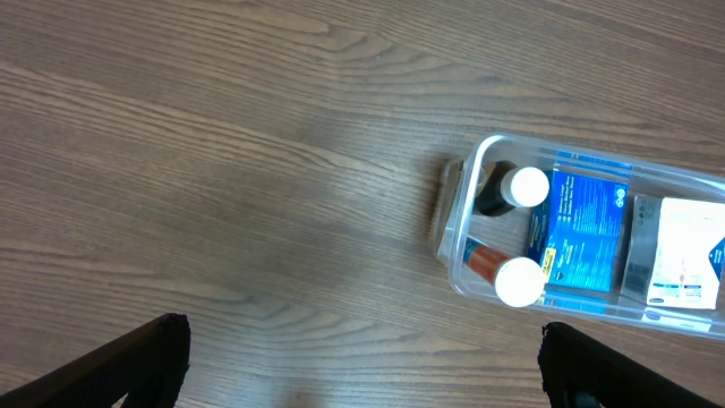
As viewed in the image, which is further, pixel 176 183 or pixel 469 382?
pixel 469 382

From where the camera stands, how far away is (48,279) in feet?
1.14

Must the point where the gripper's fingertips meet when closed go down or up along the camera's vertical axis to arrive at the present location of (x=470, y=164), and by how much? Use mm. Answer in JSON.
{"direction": "up", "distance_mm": 65}

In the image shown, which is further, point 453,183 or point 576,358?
point 453,183

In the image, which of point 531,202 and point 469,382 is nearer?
point 531,202

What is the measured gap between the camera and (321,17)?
1.182ft

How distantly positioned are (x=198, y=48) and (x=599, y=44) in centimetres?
41.3

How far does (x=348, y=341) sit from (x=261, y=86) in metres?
0.27

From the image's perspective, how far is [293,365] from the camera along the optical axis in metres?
0.37

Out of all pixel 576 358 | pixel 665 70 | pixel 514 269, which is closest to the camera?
pixel 576 358

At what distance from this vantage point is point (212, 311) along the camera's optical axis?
36.3 cm

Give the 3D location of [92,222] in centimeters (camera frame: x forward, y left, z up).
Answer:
(35.0, 26.1, -1.7)

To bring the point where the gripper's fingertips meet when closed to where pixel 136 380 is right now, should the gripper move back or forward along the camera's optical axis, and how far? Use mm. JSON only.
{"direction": "back", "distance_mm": 21}

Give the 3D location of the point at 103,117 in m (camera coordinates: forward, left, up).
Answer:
(0.346, 0.248, 0.084)

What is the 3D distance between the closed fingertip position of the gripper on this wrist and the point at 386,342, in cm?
30.7

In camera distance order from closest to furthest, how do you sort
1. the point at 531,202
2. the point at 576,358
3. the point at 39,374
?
1. the point at 576,358
2. the point at 531,202
3. the point at 39,374

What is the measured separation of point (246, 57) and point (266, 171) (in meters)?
0.11

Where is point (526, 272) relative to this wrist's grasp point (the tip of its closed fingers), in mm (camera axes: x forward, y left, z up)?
(149, -109, -11)

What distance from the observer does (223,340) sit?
366 mm

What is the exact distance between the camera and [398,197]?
0.38m

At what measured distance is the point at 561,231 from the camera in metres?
0.35

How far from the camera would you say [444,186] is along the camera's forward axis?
1.244ft

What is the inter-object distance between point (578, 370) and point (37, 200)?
0.45m

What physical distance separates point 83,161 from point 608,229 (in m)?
0.51

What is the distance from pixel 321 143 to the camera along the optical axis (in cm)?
36.6

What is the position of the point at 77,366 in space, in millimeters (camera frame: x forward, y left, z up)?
(64, 51, -29)

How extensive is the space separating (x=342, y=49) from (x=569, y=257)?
0.989ft
